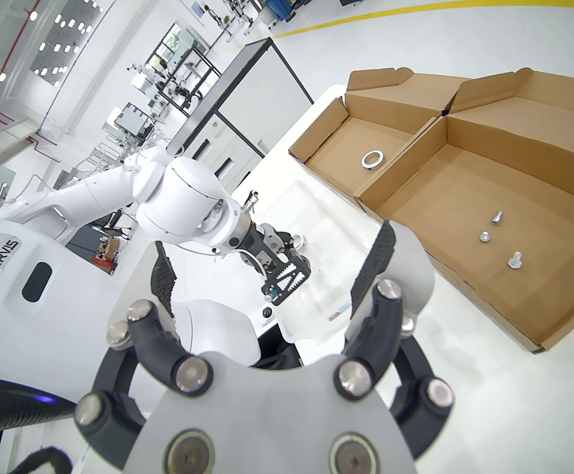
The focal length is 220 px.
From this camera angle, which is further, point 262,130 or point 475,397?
point 262,130

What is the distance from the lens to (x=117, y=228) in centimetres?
470.9

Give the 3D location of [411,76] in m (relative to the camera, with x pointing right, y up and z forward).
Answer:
(0.440, 0.492, 0.644)

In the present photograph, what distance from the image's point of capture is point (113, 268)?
417.9 cm

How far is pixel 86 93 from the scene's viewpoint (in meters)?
4.670

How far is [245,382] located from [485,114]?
1.709 ft

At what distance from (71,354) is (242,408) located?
0.402 meters

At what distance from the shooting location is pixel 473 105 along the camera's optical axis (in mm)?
358

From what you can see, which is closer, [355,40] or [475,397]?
[475,397]

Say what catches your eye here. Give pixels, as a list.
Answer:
- clear plastic tray (314, 211)

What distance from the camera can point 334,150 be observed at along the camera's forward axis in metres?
0.612

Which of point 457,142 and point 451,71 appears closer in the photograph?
point 457,142

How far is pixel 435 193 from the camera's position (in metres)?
0.380

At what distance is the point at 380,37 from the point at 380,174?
2.444 m

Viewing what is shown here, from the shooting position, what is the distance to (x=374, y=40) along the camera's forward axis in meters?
1.945

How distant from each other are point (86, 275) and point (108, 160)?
619.8cm

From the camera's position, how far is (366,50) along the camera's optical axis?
77.58 inches

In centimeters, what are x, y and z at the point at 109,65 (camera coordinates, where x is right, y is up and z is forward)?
(-367.4, 368.5, 455.3)
